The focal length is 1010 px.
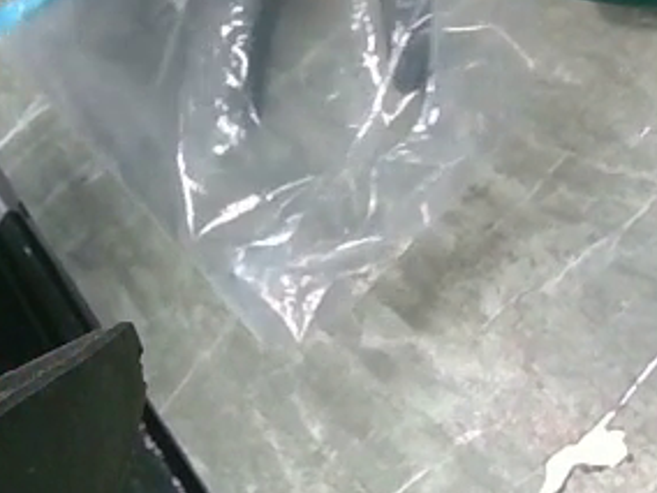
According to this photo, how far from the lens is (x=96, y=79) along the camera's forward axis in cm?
48.1

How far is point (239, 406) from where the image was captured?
392 mm

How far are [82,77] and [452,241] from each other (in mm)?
230

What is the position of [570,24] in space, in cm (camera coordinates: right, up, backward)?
(7.9, 7.3, -32.0)

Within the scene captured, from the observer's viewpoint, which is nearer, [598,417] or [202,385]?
[598,417]

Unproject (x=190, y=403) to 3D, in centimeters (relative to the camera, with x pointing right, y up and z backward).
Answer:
(-5.3, -6.2, -41.0)

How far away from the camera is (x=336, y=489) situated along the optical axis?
35.6cm

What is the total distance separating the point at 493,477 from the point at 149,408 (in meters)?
0.170

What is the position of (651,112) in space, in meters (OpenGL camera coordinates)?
(0.099, 0.041, -0.297)

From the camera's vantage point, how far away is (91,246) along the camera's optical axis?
0.466m

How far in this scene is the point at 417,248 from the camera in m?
0.348

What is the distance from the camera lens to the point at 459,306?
13.12 inches

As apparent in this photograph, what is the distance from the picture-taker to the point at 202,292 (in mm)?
415

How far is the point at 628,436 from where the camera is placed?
0.288 meters

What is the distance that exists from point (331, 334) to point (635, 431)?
0.122 m

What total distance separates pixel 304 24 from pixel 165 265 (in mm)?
116

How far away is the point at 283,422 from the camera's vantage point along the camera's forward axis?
14.84 inches

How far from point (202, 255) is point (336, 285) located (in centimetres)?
7.3

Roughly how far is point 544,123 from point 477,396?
0.092 m
